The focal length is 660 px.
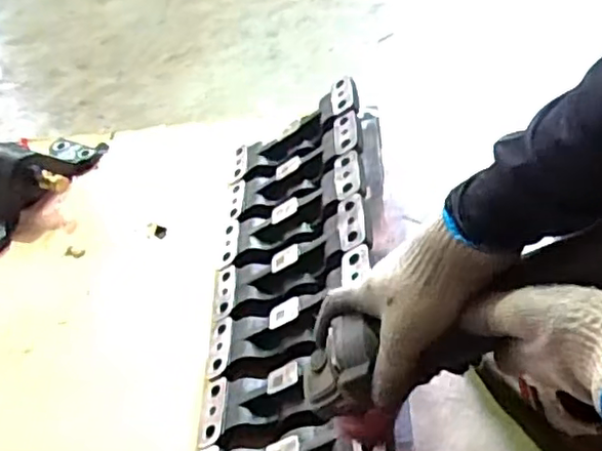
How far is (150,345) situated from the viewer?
808 mm

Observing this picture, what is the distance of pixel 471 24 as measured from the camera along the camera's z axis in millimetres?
1446

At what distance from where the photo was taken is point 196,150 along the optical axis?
101.5 centimetres

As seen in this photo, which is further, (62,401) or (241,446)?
(62,401)

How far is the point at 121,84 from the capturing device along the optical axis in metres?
1.395

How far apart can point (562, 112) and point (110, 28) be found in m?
1.327

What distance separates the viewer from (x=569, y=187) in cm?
39.0

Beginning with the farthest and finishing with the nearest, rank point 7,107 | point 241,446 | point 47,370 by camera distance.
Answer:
point 7,107
point 47,370
point 241,446

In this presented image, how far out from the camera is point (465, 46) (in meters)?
1.413

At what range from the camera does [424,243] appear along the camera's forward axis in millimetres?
420

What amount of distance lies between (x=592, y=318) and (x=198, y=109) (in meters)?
1.032

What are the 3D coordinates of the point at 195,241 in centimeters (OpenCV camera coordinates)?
(-13.8, 2.2, 89.6)

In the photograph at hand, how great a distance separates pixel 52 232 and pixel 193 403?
0.334m

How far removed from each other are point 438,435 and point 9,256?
0.609 meters

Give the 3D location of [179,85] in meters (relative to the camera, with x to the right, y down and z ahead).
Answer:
(-0.227, -0.265, 1.310)

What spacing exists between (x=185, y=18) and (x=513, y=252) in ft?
4.075

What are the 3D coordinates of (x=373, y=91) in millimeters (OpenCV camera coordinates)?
(151, -271, 1348)

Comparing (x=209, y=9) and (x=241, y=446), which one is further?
(x=209, y=9)

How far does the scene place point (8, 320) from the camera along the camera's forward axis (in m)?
0.848

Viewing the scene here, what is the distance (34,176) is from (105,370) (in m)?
0.323

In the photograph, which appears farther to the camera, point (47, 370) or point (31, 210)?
point (31, 210)

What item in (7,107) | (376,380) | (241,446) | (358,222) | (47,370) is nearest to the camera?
(376,380)

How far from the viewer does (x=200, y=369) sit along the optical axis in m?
0.771
